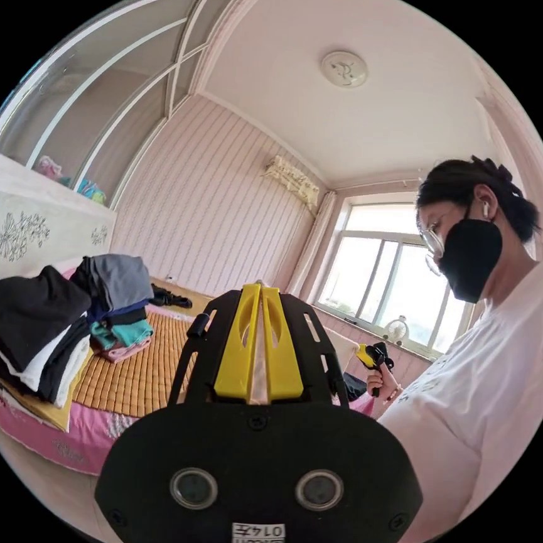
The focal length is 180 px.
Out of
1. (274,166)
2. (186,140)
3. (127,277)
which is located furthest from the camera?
(274,166)

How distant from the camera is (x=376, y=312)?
221.2 cm

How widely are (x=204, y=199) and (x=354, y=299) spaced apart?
2.560 m

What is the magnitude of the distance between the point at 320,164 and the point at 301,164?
34.0cm

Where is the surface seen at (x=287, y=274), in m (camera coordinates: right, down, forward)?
(0.275, 0.044, 3.098)

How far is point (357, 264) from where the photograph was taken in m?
2.668

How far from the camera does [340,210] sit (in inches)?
114.30

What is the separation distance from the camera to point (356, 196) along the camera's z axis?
2.653 meters

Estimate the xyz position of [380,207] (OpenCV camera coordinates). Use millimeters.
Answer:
(1785, -1074, 2516)

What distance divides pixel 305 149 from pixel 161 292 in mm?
2858

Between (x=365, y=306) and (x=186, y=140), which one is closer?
(x=186, y=140)

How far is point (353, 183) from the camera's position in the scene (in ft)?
8.818

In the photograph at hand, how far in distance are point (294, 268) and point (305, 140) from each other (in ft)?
6.991

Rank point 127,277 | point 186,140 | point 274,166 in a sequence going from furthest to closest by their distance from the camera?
point 274,166 > point 186,140 > point 127,277

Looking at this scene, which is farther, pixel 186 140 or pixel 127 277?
pixel 186 140

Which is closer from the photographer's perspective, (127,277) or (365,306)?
(127,277)

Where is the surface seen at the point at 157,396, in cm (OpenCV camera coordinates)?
(-38.0, 41.1, 42.2)

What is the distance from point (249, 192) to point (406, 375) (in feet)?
10.397

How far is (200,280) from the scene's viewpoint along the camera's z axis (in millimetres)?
2299

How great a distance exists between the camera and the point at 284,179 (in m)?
2.486

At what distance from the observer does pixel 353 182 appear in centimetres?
268.9

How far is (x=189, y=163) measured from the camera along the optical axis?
1831mm

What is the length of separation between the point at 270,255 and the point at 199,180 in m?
1.528
